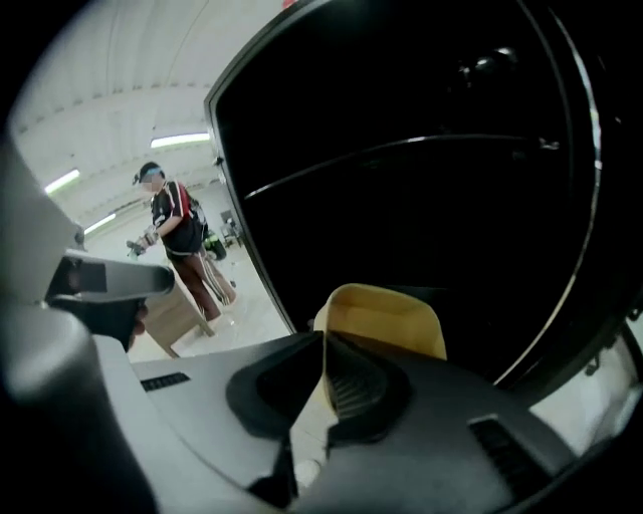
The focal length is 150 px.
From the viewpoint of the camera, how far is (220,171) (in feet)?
0.554

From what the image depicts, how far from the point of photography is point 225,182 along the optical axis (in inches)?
6.87

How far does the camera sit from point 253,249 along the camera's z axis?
21.9cm

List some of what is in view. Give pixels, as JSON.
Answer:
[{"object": "yellow container", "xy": [387, 316]}]

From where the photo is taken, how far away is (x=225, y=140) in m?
0.150

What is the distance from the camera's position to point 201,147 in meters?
2.509

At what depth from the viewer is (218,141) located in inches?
5.83

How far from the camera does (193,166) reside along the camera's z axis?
302.9 centimetres
